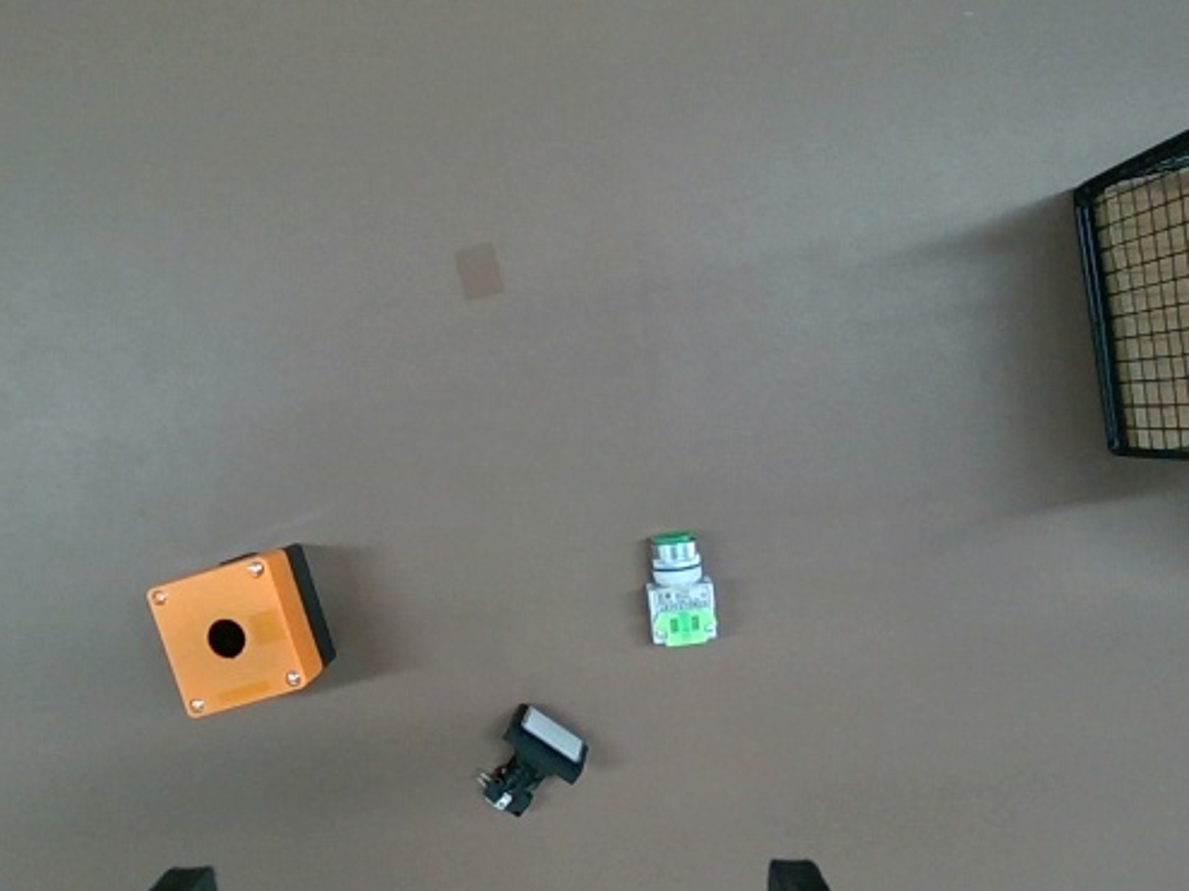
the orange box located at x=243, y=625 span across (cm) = 8.7
